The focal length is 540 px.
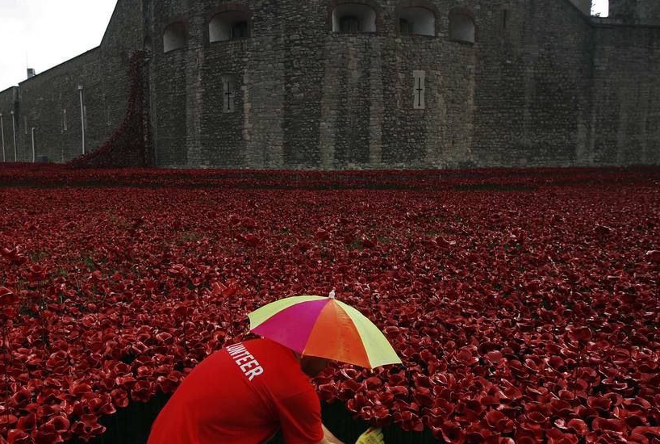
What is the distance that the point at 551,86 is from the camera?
2629 cm

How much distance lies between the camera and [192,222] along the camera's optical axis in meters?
8.80

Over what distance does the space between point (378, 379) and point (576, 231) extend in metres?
5.74

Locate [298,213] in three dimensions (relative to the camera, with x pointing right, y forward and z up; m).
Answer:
(-0.57, 9.75, 0.15)

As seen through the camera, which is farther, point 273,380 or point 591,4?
point 591,4

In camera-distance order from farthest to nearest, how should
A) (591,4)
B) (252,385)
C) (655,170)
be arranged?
1. (591,4)
2. (655,170)
3. (252,385)

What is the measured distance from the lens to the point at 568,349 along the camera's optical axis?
3.32 meters

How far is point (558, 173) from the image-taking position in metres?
20.7

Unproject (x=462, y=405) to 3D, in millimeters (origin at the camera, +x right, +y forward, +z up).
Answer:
(642, 2622, -892)

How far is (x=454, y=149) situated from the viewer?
24.4 meters

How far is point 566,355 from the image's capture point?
3268 mm

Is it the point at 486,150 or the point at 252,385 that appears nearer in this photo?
the point at 252,385

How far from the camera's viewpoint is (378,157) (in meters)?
22.9

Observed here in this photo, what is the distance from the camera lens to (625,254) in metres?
6.08

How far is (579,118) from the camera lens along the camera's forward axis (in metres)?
26.8

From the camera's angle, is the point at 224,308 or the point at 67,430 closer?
the point at 67,430

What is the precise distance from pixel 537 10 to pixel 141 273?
25.6m

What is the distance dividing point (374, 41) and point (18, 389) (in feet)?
71.7

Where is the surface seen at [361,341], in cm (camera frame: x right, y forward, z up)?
(13, 215, -48)

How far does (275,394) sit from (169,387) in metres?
1.07

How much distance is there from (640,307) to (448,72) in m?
21.1

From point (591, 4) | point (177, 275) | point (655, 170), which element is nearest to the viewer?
point (177, 275)

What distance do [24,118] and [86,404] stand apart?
48837 millimetres
